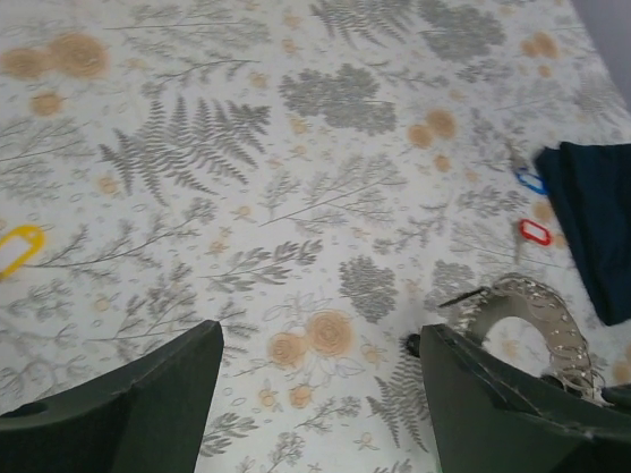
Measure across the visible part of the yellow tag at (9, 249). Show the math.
True size ≈ 2.3 cm
Opposite edges: (1, 239), (22, 265)
Apparent size = sqrt((22 - 1)^2 + (265 - 239)^2) = 33 px
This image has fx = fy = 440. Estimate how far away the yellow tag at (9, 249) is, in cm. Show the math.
Distance = focal length * true size / apparent size = 440 * 2.3 / 33 = 30.7 cm
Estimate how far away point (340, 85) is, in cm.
46.1
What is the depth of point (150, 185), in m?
0.353
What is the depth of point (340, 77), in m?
0.465
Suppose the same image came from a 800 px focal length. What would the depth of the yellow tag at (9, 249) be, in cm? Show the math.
Distance = focal length * true size / apparent size = 800 * 2.3 / 33 = 55.8 cm
